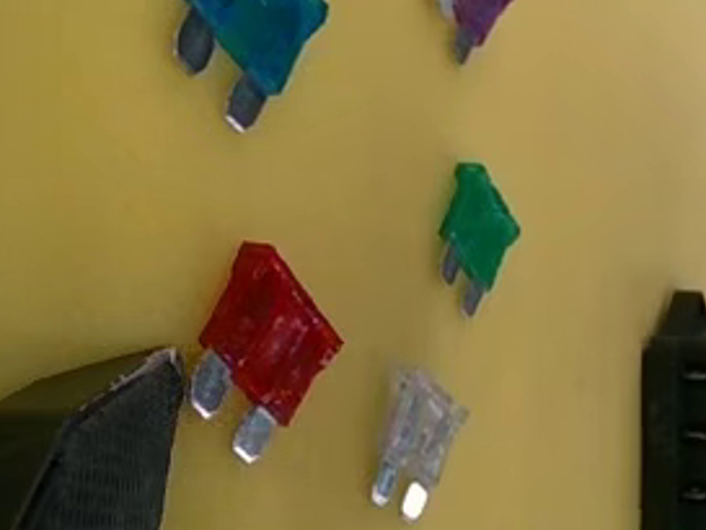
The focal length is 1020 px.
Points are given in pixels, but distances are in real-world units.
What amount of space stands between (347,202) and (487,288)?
0.141ft

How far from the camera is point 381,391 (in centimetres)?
13.8

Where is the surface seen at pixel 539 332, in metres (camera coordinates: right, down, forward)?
(0.035, 0.013, 0.188)

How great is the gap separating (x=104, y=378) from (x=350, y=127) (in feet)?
0.182

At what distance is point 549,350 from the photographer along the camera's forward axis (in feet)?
0.634

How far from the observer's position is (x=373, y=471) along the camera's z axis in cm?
13.6

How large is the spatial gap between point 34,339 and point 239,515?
35mm

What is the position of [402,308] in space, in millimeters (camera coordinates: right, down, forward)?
(7, 6, 143)

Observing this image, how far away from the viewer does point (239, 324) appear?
0.359 feet

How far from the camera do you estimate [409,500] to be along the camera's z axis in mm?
144

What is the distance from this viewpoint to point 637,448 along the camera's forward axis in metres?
0.245

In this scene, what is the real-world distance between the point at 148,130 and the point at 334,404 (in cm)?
4.5

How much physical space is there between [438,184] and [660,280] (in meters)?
0.129

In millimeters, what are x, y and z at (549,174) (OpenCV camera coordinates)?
(37, -17, 193)

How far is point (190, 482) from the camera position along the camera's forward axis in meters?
0.104

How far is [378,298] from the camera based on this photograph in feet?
0.451

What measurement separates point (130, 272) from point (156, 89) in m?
0.018

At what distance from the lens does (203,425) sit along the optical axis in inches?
4.17
